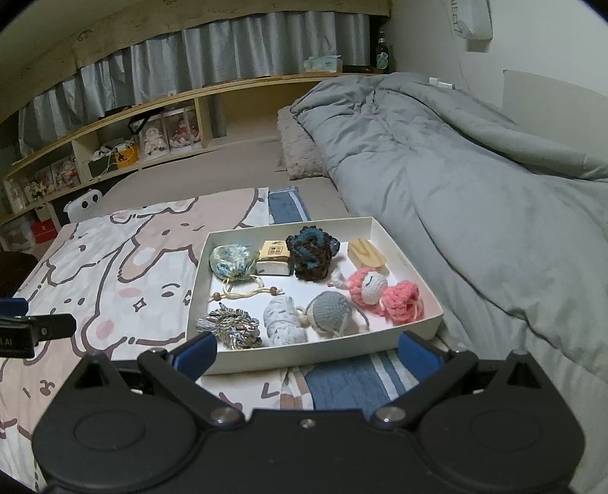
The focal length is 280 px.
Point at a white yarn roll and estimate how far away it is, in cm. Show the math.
Position in the image: (283, 321)
Edge pixels: (263, 323), (299, 318)
Apparent size = √((299 − 263)² + (323 − 318)²) = 36 px
Real size ≈ 4.5 cm
Depth = focal length × real size / apparent size = 280 × 4.5 / 36 = 35.0 cm
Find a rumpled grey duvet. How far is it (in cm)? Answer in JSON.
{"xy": [475, 182], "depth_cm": 40.1}
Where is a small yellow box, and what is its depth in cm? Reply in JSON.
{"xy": [274, 257], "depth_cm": 46.8}
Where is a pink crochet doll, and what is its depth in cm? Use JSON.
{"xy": [384, 293], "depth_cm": 37.5}
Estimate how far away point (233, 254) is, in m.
0.472
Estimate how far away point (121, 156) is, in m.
1.134
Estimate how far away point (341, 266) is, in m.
0.490
